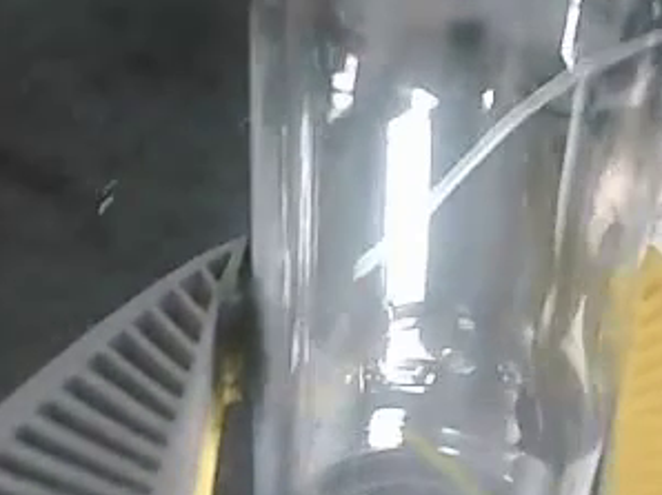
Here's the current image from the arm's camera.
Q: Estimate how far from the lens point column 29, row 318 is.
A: 20.7 cm.
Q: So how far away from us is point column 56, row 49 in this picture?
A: 17.4 cm.
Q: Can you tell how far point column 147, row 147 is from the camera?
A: 18.7 cm.
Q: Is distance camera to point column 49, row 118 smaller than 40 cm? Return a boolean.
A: True
